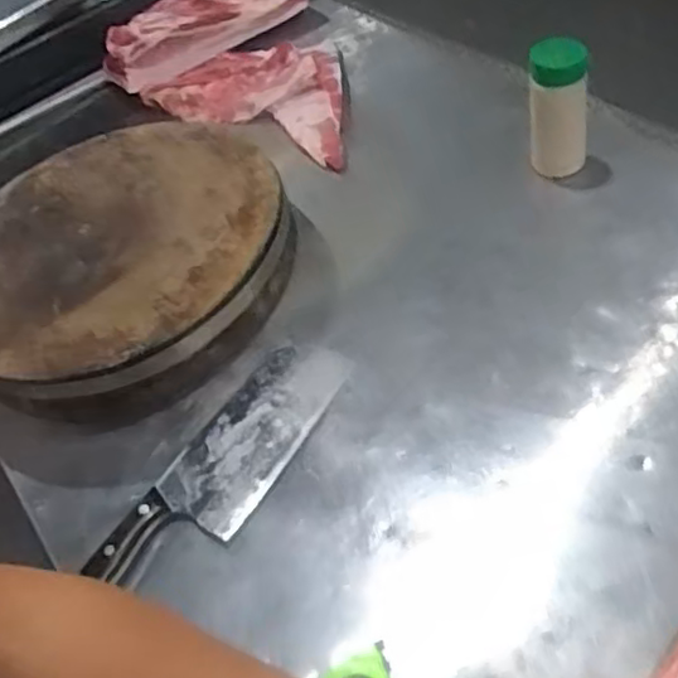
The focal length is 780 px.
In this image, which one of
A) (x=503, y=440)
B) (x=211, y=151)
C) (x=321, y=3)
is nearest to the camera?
(x=503, y=440)

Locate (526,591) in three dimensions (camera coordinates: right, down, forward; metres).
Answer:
(0.149, 0.199, 0.629)

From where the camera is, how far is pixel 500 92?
0.97m

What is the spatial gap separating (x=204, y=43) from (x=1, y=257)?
0.49 metres

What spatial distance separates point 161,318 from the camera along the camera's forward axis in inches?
31.39

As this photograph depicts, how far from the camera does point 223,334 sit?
0.81 metres

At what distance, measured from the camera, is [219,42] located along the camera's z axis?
1.21 metres

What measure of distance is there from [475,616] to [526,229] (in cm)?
43.3

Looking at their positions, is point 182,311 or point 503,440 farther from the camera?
point 182,311

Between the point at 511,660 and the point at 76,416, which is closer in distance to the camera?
the point at 511,660

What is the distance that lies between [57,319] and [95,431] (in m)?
0.12

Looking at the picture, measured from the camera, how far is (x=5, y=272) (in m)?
0.91

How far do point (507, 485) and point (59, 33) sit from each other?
0.98m

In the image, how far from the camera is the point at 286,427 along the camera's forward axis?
2.508ft

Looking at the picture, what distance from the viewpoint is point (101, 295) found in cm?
83.3

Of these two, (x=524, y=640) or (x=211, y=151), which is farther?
(x=211, y=151)

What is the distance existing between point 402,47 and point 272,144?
0.27m

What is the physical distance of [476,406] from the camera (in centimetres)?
73.6

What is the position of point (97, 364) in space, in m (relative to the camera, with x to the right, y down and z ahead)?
(-0.236, 0.024, 0.785)

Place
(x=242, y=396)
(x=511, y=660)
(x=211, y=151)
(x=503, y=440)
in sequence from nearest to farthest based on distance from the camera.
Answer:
(x=511, y=660) → (x=503, y=440) → (x=242, y=396) → (x=211, y=151)

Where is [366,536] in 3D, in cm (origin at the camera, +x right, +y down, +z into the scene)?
(2.4, 16.9, 69.1)

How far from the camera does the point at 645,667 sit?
566 millimetres

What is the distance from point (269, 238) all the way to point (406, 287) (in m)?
0.16
